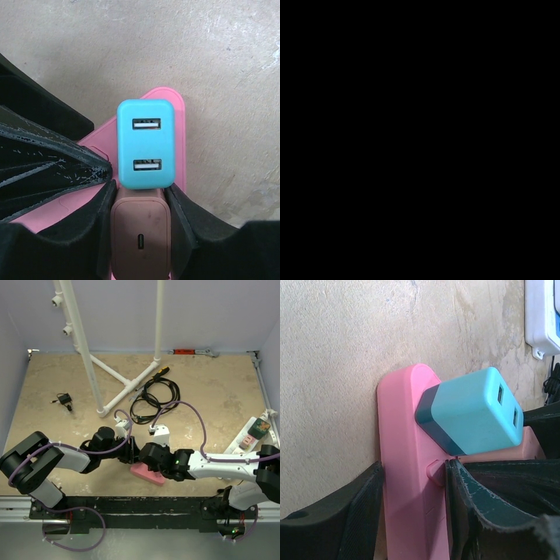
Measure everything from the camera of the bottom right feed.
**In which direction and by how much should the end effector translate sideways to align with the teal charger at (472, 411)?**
2.7 cm to the right.

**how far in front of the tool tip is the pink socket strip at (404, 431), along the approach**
0.8 cm.

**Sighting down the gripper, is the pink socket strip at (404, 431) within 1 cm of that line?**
No.

